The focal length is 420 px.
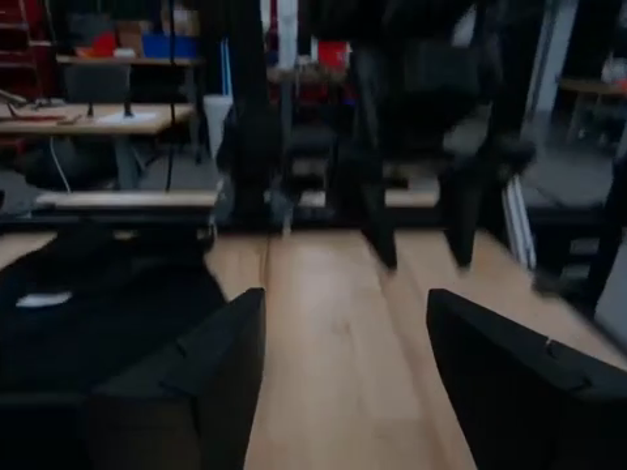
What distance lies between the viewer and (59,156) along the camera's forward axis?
2.529 metres

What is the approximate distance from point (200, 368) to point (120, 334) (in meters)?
0.380

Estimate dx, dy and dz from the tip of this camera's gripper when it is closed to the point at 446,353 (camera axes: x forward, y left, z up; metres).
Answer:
(-0.015, -0.020, -0.006)

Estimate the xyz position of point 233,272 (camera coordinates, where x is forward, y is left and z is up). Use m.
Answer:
(0.538, 0.102, -0.047)

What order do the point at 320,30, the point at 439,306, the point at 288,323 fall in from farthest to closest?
the point at 288,323, the point at 320,30, the point at 439,306

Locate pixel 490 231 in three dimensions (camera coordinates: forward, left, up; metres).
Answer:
(0.663, -0.278, 0.005)

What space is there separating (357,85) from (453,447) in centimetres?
27.7

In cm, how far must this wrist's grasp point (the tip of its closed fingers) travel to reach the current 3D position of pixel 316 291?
39.0

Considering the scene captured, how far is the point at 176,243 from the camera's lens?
544 millimetres

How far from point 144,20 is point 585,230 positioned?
18.462 ft

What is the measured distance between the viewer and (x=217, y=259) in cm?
57.3

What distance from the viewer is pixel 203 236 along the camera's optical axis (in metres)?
0.605

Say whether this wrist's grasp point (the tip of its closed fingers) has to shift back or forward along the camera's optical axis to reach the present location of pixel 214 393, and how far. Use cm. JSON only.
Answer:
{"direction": "back", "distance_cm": 4.3}

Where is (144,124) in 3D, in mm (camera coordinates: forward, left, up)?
(2153, 864, 563)

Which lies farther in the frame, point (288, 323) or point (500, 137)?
point (288, 323)

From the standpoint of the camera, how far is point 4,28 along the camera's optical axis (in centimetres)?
445.3

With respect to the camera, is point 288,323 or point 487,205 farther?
point 487,205

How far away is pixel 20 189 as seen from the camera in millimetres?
3109

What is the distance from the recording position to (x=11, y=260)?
0.553m

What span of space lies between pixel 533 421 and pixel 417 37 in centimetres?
29.7

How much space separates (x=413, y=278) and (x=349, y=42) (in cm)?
29.4

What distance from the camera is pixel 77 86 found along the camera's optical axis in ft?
9.240

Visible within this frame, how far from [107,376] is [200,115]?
5421mm

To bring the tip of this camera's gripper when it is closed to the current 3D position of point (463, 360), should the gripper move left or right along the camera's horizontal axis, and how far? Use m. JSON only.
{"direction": "right", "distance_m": 0.021}

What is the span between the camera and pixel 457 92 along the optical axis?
26.2 cm

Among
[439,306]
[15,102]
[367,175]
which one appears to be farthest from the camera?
[15,102]
